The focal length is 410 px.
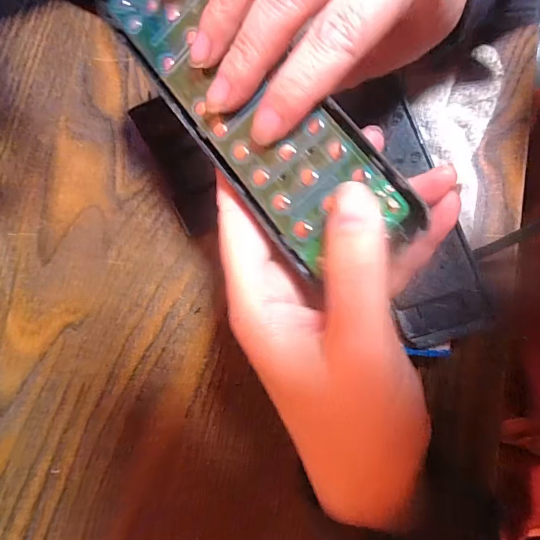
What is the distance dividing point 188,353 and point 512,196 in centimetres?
19.2

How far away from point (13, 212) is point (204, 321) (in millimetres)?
117

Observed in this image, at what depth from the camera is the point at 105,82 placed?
0.23m

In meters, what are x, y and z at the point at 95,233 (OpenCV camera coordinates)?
(-0.092, -0.020, 0.222)

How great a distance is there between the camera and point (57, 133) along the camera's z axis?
9.06 inches

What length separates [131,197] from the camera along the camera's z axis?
22.4 cm

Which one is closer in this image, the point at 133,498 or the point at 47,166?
the point at 133,498

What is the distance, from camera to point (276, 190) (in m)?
0.14

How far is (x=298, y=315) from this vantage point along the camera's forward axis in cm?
13.5

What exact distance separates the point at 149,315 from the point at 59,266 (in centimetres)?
5.5

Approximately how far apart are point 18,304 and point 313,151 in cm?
17.3

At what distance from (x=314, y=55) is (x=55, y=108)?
0.571 ft

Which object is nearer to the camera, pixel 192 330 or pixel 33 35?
pixel 192 330

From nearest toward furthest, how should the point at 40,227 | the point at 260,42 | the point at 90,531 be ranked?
the point at 260,42, the point at 90,531, the point at 40,227

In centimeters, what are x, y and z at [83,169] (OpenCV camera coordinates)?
(-10.1, -5.5, 22.6)

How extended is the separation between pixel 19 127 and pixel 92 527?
0.678 ft

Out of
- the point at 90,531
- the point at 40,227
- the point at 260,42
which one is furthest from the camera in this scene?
the point at 40,227

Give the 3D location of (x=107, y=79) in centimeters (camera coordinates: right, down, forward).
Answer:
(-9.2, -10.8, 23.2)

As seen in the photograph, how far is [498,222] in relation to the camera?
21.7 cm

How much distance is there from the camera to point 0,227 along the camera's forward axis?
222 millimetres

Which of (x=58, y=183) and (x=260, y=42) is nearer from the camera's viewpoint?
(x=260, y=42)

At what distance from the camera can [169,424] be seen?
20.7 cm

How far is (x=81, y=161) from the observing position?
0.744ft
